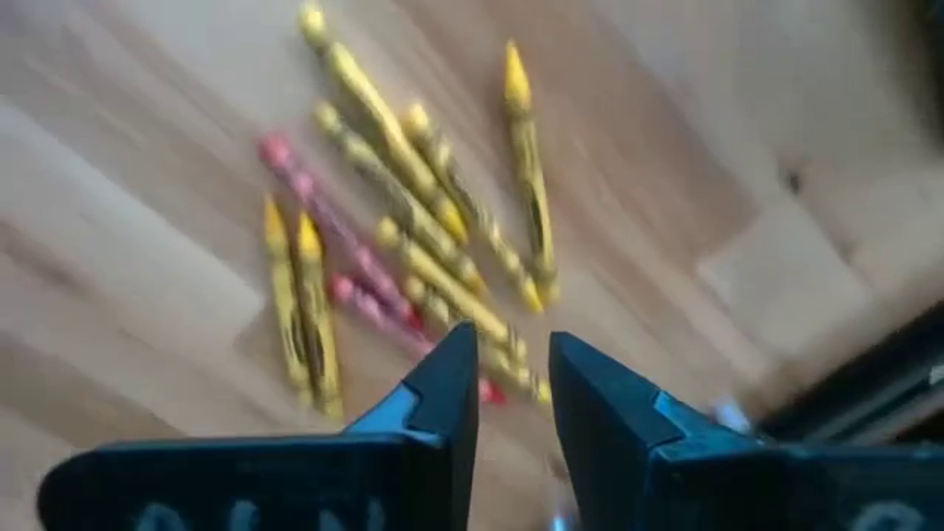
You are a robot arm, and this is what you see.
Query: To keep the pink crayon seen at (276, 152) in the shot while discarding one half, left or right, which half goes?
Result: Right.
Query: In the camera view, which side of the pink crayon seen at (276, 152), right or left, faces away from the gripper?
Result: Left.
